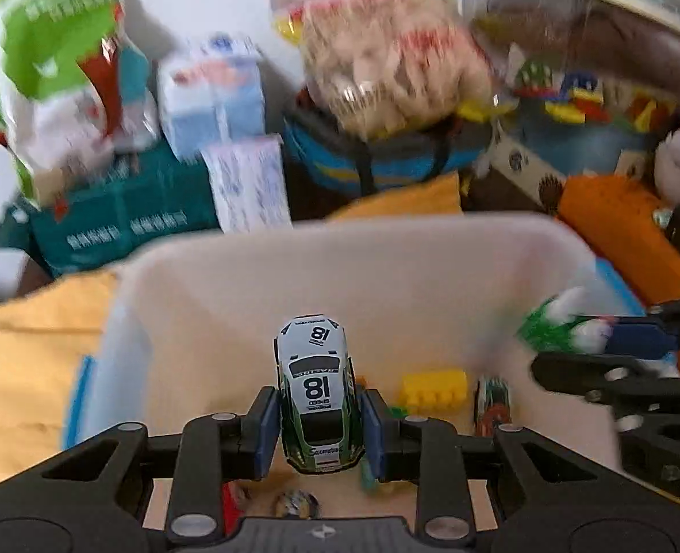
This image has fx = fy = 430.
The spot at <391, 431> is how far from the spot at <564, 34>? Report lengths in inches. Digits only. 18.6
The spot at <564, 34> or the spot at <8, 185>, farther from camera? spot at <8, 185>
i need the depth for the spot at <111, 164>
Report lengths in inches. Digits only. 15.8
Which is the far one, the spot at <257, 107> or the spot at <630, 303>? spot at <257, 107>
